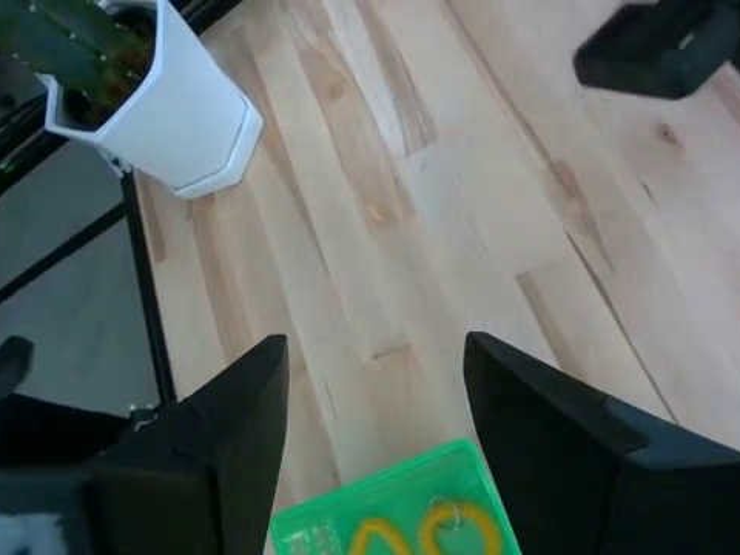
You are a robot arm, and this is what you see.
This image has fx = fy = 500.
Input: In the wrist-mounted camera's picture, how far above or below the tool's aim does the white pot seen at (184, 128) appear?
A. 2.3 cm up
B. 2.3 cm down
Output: A. 2.3 cm up
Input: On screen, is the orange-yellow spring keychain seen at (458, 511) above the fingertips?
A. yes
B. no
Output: B. no
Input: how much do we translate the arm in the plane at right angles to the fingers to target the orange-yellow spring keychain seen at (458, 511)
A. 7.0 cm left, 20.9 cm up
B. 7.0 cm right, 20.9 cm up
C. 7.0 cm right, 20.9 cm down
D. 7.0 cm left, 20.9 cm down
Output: C. 7.0 cm right, 20.9 cm down
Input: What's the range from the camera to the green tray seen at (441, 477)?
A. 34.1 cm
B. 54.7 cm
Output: A. 34.1 cm
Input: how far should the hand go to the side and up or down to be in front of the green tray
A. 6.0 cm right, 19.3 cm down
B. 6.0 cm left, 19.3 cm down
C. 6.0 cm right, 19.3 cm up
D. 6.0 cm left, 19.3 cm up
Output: A. 6.0 cm right, 19.3 cm down
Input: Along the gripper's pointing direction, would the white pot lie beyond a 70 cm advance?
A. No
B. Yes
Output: A. No
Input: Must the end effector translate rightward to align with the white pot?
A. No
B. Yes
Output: A. No
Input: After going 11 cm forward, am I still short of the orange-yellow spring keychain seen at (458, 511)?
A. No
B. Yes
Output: B. Yes
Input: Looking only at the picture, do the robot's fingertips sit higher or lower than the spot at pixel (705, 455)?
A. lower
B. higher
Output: B. higher
